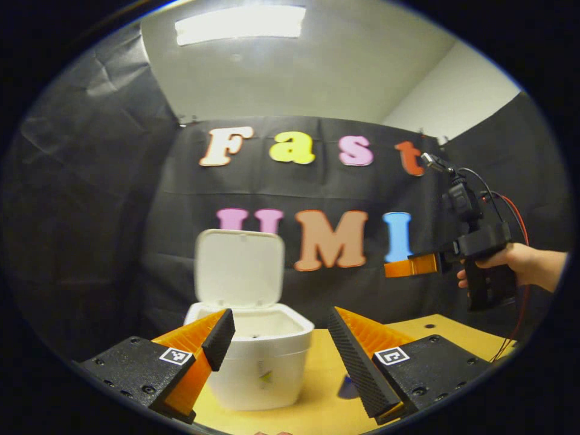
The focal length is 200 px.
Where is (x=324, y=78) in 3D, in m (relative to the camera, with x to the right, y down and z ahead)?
(0.391, -1.688, 1.511)

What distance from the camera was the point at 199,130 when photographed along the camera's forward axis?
101.4cm

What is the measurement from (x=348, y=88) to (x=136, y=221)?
2337 millimetres

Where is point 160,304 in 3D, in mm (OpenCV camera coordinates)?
(-660, 505, 717)

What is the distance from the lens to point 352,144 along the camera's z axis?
954 millimetres

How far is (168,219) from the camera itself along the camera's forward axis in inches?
31.92

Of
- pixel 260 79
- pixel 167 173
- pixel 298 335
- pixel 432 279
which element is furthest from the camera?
pixel 260 79

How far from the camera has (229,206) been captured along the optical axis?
0.836 metres

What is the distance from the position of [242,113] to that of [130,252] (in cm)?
213.6

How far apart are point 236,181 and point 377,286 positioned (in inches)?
34.24

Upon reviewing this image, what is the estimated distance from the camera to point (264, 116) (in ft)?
3.508

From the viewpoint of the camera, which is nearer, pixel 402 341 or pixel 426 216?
pixel 402 341

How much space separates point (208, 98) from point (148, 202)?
1.790 meters

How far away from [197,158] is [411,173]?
1.194 m

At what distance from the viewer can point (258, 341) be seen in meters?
0.229

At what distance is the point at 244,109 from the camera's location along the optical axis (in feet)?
6.293

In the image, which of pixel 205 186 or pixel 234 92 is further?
pixel 234 92

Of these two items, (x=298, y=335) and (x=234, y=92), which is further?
(x=234, y=92)

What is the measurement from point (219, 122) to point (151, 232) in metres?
0.871

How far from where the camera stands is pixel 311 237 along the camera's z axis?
80.2 cm

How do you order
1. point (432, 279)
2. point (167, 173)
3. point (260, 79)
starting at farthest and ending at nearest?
point (260, 79) → point (167, 173) → point (432, 279)

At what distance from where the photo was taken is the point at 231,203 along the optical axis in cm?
84.2

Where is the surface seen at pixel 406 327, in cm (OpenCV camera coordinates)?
(52.5, 54.9, 59.9)
